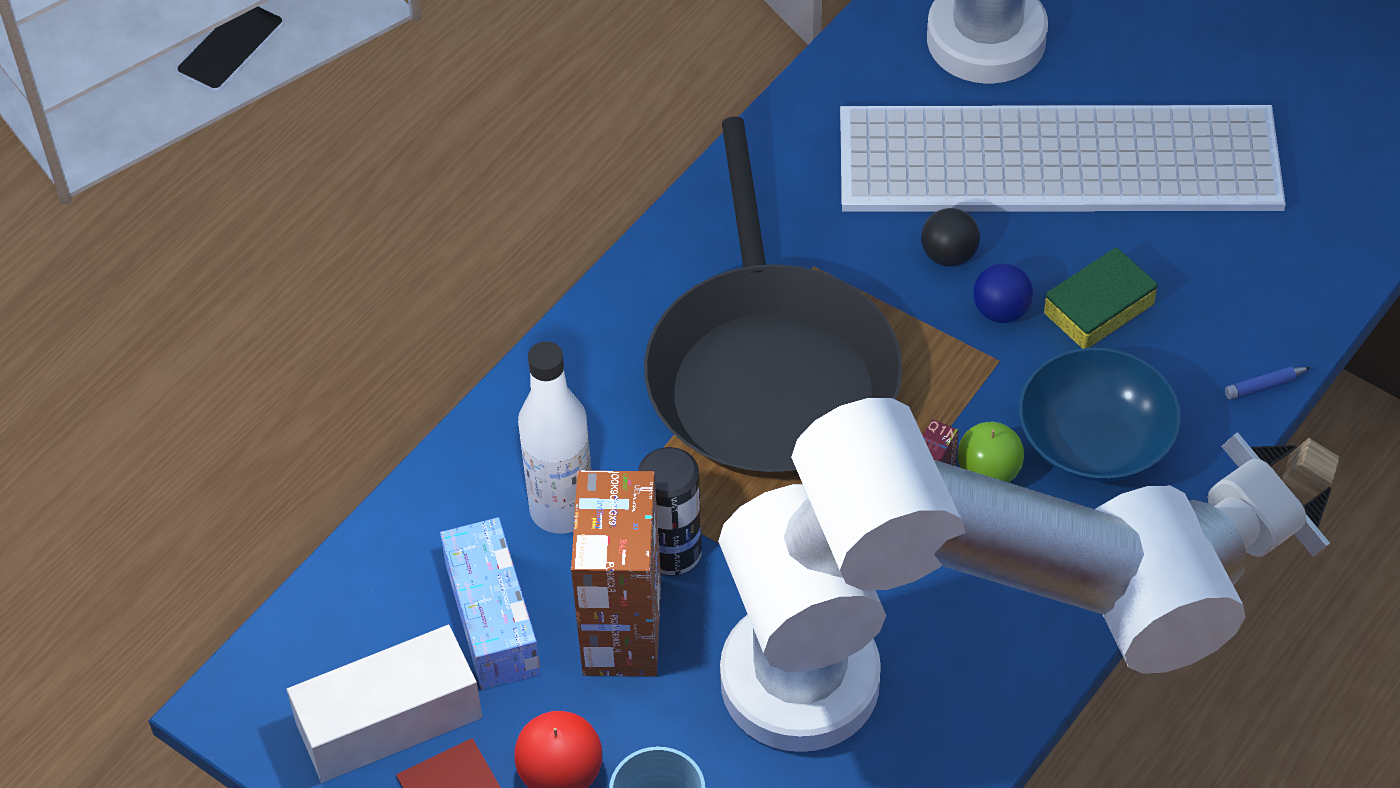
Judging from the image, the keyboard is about 0.43 metres long.
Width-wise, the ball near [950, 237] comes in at 0.05 metres.
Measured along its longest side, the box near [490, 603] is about 0.15 metres.
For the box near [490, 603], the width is 0.06 metres.
